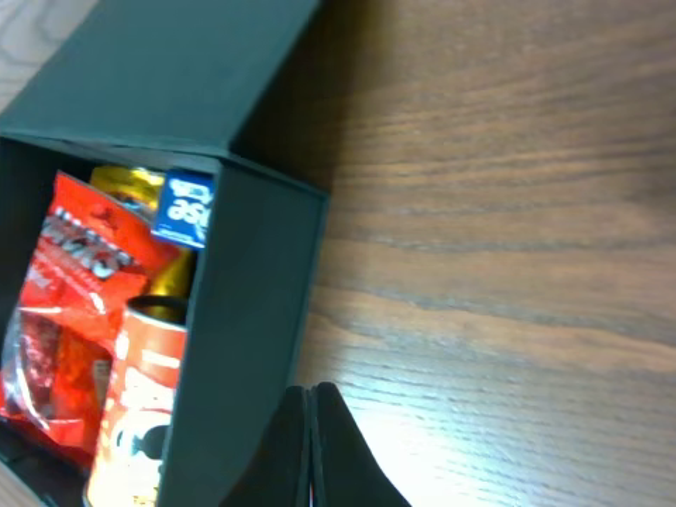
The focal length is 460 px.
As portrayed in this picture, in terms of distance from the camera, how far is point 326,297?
9.34 inches

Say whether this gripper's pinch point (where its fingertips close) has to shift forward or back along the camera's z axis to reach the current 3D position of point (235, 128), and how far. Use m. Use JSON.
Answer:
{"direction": "forward", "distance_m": 0.081}

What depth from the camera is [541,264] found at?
0.192 meters

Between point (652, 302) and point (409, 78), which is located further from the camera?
point (409, 78)

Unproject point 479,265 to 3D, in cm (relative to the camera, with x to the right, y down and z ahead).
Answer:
(6.1, 0.5, 20.3)

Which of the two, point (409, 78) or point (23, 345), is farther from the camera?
point (23, 345)

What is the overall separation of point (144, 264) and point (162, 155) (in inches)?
2.87

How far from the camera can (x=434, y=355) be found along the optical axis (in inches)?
8.24

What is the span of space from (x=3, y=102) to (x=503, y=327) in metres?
0.494

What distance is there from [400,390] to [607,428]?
81mm

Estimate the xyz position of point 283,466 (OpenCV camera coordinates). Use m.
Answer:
(-0.008, 0.030, 0.063)

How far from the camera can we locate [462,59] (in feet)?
0.698

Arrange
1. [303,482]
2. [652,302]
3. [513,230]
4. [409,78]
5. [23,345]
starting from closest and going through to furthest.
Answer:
[303,482]
[652,302]
[513,230]
[409,78]
[23,345]

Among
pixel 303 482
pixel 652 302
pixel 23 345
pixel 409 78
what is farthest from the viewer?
pixel 23 345

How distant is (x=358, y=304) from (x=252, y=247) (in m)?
0.063

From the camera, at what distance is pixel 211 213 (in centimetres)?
17.6

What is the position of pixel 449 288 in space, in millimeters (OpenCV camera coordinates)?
(49, 15, 208)

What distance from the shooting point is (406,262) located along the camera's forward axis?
0.717 feet

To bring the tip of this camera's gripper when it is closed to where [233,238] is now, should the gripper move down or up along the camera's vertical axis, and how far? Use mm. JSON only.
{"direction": "up", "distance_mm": 41}

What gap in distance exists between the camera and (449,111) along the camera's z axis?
214 mm

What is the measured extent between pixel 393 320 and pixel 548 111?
11.2 centimetres

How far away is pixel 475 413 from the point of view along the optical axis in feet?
0.654

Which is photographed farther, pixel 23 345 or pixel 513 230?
pixel 23 345

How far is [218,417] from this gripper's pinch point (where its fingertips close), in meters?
0.118

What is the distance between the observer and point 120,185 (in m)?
0.288

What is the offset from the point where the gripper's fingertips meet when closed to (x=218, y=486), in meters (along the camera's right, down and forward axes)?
(-0.047, 0.072, 0.110)

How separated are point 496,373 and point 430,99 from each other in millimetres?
127
